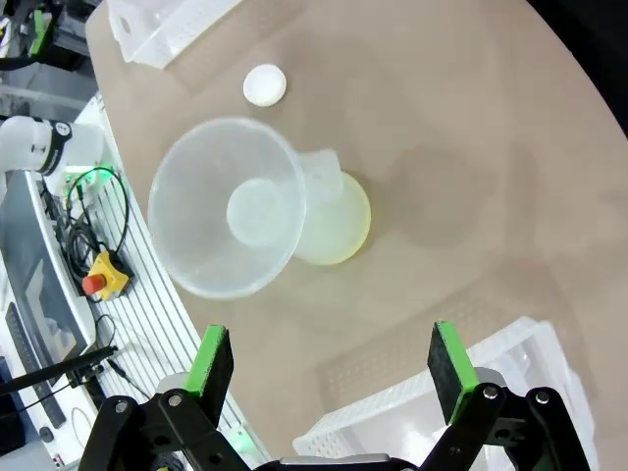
Is the separation between the funnel at column 228, row 208 and the camera under 20 in? Answer in JSON. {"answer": true}
Camera distance of the solution at column 343, row 236 (inches)? Answer in JSON. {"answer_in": 14.8}
Okay, the point at column 283, row 356 versus the point at column 425, row 92: which one's closer to the camera? Answer in JSON. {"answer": "point at column 425, row 92"}
What is the distance between the solution at column 343, row 236 and the funnel at column 228, row 208, measured point to point (inches)? Answer in JSON. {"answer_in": 6.4}
Can you tell how far the point at column 80, row 164 is from the camera (inches)? Answer in JSON. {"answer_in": 25.6}
